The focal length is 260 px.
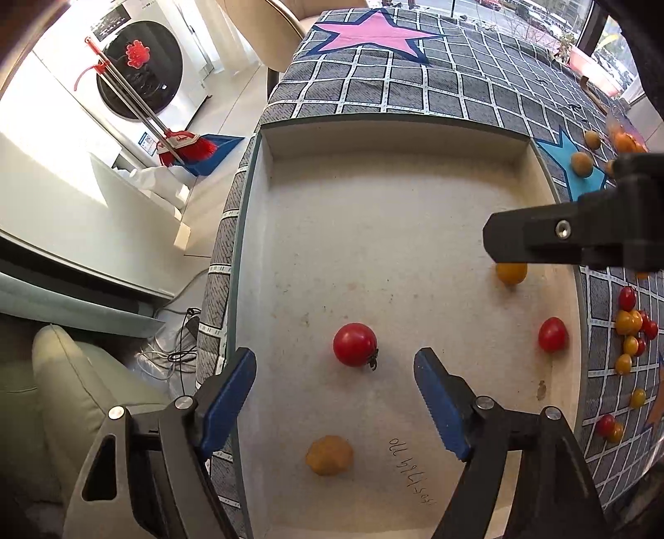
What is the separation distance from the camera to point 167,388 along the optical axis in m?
0.699

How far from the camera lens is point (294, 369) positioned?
145 mm

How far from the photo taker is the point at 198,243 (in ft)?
2.677

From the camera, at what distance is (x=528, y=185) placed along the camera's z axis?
15.0 centimetres

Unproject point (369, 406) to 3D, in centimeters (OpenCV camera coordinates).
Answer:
(2.1, 7.1, 13.5)

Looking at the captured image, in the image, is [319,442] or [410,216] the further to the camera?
[410,216]

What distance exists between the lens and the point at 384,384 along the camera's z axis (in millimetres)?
137

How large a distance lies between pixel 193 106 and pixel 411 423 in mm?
1484

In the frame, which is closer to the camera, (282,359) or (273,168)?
(282,359)

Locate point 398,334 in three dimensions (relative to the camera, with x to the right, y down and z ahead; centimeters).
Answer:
(3.7, 3.0, 14.3)

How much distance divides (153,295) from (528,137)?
0.939m

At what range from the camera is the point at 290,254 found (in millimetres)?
162

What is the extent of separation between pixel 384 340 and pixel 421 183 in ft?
0.363

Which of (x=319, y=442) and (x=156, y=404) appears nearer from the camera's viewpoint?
(x=319, y=442)

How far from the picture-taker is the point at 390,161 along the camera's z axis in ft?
0.562

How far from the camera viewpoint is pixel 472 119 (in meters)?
0.180

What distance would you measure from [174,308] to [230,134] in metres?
0.775

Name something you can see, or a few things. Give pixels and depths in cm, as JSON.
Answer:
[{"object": "shallow tray", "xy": [266, 216], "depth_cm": 17.0}, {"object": "yellow tomato", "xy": [511, 273], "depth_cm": 12.8}, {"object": "red tomato", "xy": [355, 344], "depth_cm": 12.4}, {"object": "brown round fruit", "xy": [330, 455], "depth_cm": 11.2}]
